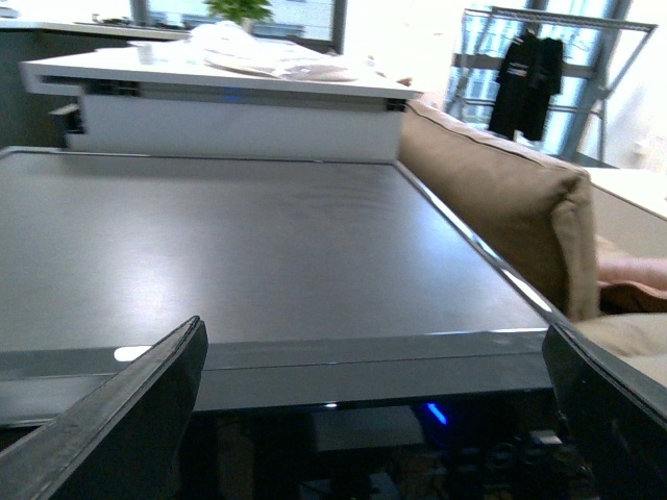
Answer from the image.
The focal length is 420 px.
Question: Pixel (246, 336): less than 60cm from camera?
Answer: yep

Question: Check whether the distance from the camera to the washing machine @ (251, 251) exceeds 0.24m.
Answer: yep

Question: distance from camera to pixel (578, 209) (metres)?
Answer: about 0.581m

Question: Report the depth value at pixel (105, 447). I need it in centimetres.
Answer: about 6.4cm

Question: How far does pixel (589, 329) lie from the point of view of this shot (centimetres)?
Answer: about 57.0cm

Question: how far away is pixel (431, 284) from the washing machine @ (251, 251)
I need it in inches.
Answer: about 6.8in

